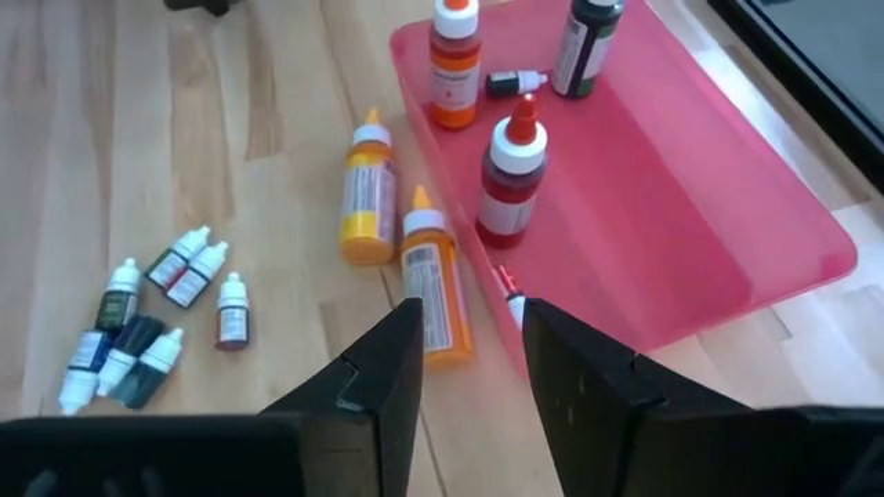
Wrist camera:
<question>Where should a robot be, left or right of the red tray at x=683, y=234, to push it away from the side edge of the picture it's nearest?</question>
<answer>right</answer>
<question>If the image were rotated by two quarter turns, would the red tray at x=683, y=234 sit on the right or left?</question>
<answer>left</answer>
